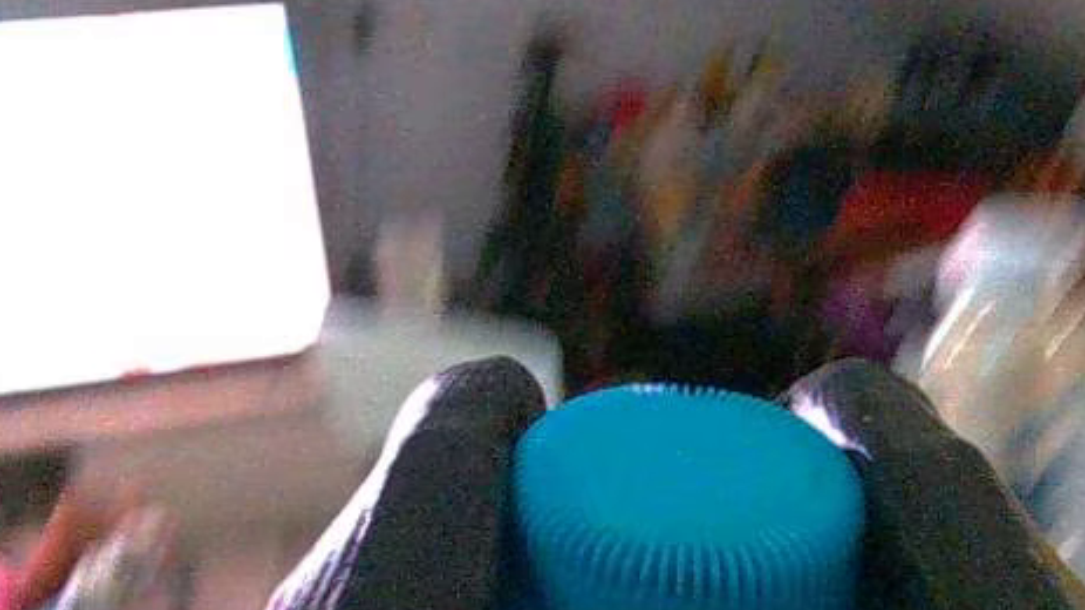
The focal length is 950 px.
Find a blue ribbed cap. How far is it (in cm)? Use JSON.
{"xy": [690, 522], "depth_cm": 7.0}
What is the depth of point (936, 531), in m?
0.07
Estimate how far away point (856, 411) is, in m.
0.08
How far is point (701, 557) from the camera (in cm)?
6.7
